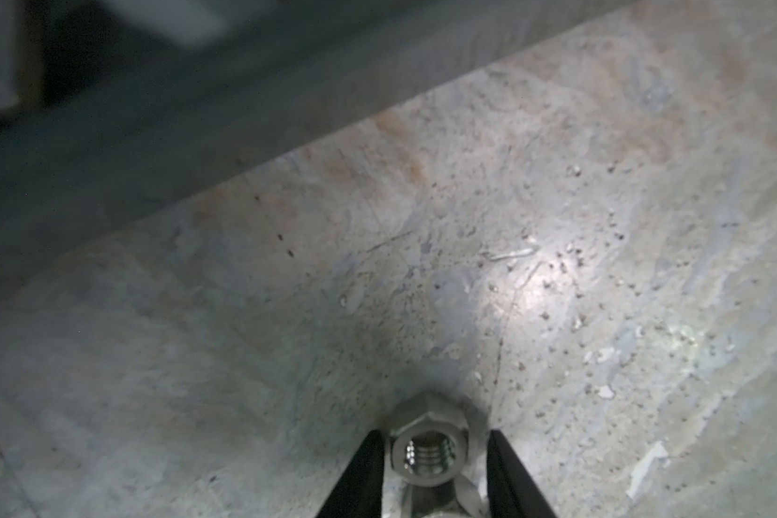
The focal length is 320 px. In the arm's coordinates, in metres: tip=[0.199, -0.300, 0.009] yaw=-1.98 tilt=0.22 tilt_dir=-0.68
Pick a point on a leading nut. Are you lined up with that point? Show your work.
Leading nut: pixel (427, 455)
Going straight down, the gripper lands at: (432, 446)
Gap right in the picture ≈ -0.002 m
Gap up in the picture ≈ -0.001 m
Picture right, in the arm's axes = (cos(yaw), sin(yaw)) = (cos(-1.98), sin(-1.98)) = (-0.398, -0.917)
Picture up, in the arm's axes = (-sin(yaw), cos(yaw)) = (0.917, -0.398)
Move = gap right × picture right + gap up × picture up = -0.002 × (-0.398, -0.917) + (-0.001) × (0.917, -0.398) = (0.000, 0.002) m
Goal = tip + move = (0.199, -0.300) + (0.000, 0.002) = (0.199, -0.298) m
Distance to move = √(0.000² + 0.002²) = 0.002 m
Lined up (within 0.02 m)? 0.002 < 0.02, so yes
